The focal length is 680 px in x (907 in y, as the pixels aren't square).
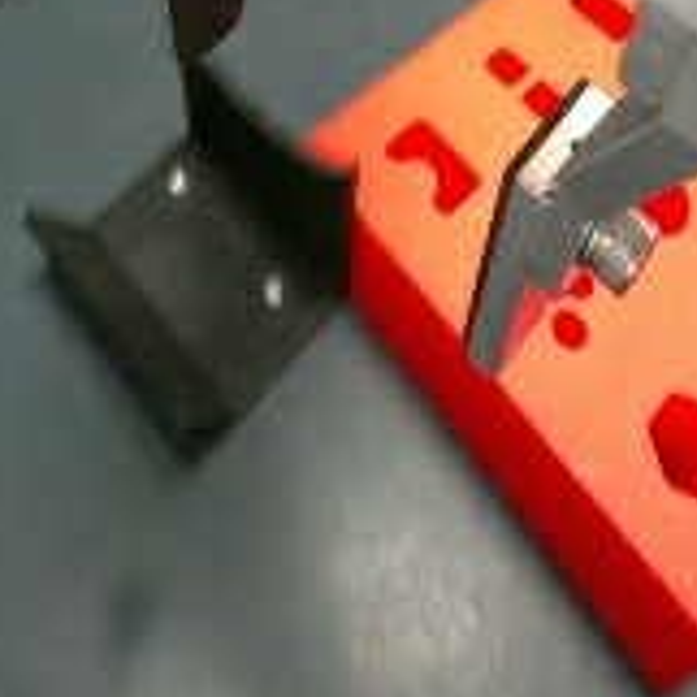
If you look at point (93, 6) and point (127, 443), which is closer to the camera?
point (127, 443)

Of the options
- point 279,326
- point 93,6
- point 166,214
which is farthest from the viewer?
point 93,6

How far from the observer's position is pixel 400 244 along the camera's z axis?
30.1cm

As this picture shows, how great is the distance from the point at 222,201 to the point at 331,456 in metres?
0.122

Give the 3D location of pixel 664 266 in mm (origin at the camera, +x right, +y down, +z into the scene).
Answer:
(139, -28, 306)

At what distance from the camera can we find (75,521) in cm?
29.4

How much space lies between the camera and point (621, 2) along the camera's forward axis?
37.9 centimetres

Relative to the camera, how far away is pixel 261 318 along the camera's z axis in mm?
333

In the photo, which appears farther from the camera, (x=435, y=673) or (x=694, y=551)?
(x=435, y=673)

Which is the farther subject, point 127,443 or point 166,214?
point 166,214

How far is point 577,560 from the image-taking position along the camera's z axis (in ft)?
0.948

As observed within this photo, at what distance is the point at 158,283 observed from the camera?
337mm

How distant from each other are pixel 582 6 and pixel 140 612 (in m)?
0.330

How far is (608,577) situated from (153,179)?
0.866ft

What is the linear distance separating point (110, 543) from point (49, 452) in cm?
4.6

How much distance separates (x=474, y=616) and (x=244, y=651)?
9.6cm

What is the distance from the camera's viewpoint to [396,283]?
1.007ft

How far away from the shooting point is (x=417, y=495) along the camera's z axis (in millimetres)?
310

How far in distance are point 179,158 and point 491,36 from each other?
177 millimetres

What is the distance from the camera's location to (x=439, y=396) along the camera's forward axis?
32.2 centimetres

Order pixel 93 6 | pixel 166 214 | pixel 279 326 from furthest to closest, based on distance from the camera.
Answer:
pixel 93 6
pixel 166 214
pixel 279 326

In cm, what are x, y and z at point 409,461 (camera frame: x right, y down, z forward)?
(2.7, 3.8, 31.6)

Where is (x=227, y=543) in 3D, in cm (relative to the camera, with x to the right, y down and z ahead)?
(-5.3, 6.3, 29.6)
